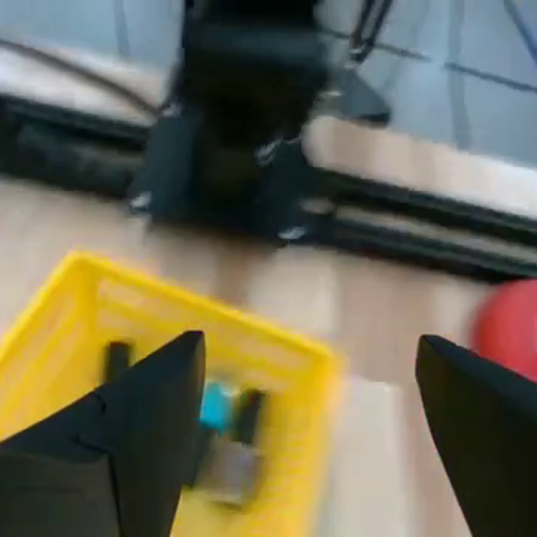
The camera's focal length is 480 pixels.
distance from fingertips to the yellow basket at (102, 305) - 18.3 cm
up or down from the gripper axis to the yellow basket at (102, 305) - down
